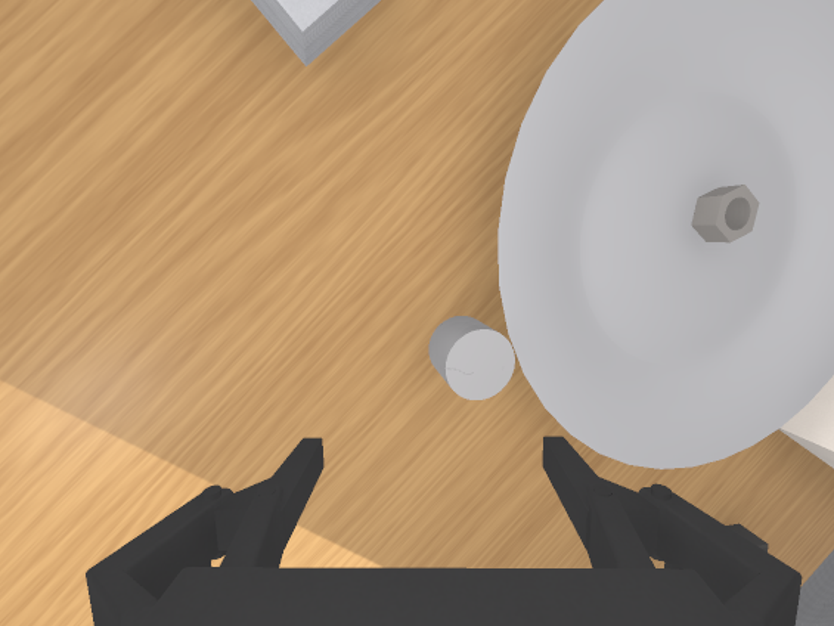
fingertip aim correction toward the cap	Right by 17 millimetres, then up by 25 millimetres
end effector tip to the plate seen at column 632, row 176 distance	166 millimetres
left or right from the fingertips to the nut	Right
